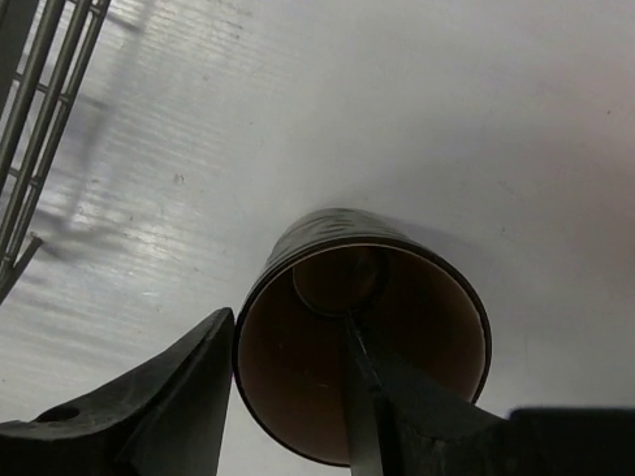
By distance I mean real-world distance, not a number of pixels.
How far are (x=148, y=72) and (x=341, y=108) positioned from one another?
7.2cm

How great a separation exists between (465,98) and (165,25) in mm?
113

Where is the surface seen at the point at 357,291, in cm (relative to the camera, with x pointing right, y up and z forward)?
(1.6, -2.2, 21.1)

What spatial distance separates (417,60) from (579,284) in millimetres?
116

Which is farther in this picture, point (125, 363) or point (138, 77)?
point (125, 363)

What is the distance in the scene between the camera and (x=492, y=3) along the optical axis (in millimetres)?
187

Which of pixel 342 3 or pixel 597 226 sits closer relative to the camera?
pixel 342 3

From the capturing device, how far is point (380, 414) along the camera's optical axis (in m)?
0.076

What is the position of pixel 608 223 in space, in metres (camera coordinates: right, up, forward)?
(0.119, 0.006, 0.212)

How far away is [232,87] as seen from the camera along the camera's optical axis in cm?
19.0

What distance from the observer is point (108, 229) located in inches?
7.94

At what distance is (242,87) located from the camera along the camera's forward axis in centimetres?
19.0

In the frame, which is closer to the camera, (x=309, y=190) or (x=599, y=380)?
(x=309, y=190)

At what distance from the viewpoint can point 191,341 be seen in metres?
0.114

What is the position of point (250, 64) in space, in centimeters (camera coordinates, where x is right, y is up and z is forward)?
(-2.5, 6.3, 18.9)

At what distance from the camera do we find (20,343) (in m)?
0.213

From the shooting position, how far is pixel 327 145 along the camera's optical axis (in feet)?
0.649

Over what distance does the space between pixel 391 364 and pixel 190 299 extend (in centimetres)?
13.1

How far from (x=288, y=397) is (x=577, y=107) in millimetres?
153

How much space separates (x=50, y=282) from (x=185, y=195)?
0.225 feet

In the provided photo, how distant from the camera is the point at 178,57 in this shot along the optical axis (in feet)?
0.611
